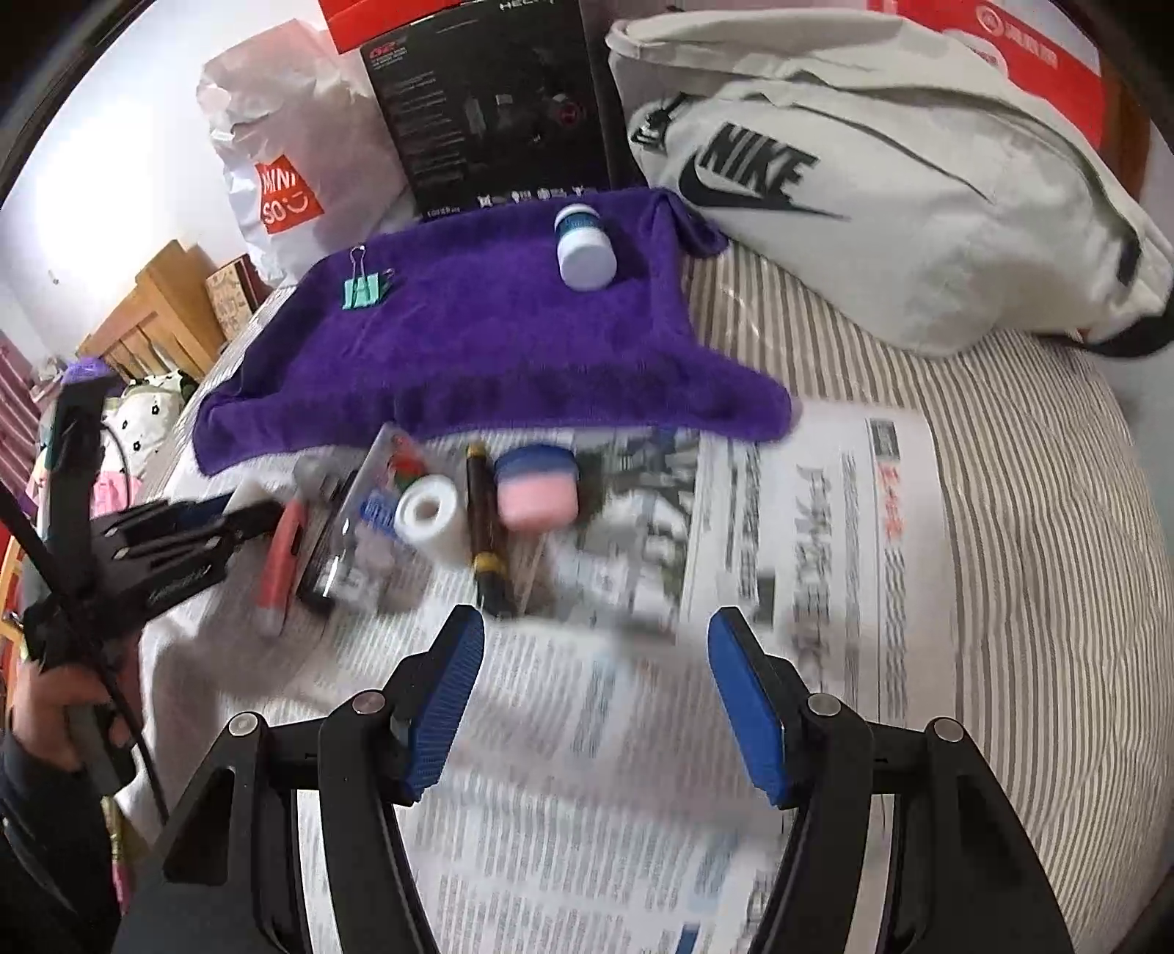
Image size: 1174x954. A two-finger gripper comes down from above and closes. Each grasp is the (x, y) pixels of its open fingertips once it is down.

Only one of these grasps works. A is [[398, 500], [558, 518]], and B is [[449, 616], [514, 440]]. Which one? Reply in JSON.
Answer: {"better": "B", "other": "too_narrow"}

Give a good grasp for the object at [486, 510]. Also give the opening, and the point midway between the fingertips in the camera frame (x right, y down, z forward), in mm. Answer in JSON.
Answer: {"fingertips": [[430, 595], [506, 438]], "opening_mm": 84, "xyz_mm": [-56, 5, 195]}

